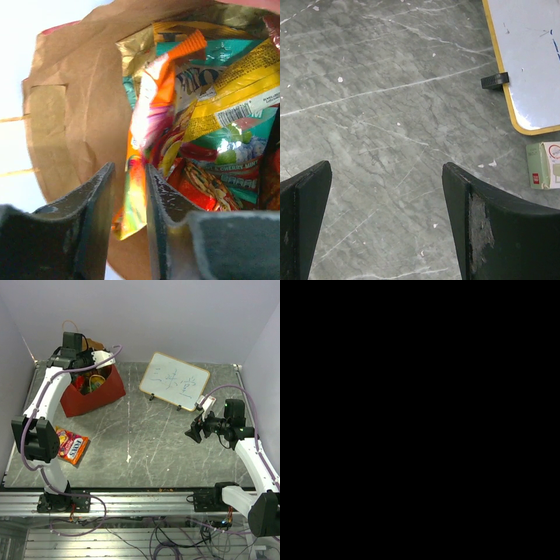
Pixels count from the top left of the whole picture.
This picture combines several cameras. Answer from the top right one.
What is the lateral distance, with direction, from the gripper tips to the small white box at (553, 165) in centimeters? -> 18.1 right
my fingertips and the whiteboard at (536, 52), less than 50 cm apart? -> yes
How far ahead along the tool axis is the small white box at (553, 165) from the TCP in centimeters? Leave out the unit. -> 5.7
